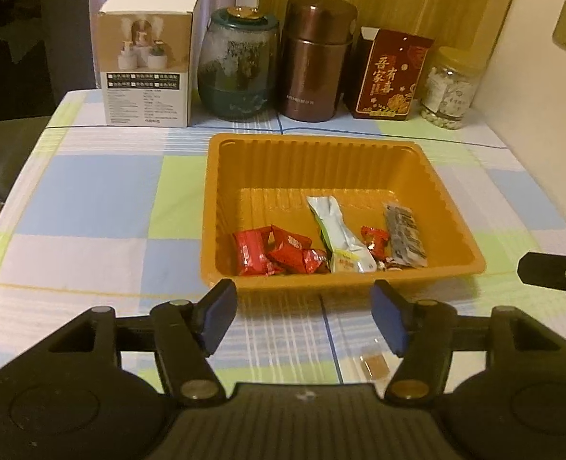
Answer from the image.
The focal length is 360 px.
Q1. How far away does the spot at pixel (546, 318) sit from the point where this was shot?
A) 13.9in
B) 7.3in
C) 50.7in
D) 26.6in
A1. A

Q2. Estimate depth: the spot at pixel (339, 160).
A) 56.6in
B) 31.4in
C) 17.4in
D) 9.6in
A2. C

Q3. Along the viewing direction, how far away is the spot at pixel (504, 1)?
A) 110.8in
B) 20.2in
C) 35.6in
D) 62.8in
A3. B

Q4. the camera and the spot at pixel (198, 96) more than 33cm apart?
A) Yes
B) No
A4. A

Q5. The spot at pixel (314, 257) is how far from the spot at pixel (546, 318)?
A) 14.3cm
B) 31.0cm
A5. B

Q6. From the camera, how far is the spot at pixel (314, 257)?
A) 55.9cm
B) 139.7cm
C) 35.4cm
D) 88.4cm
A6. C

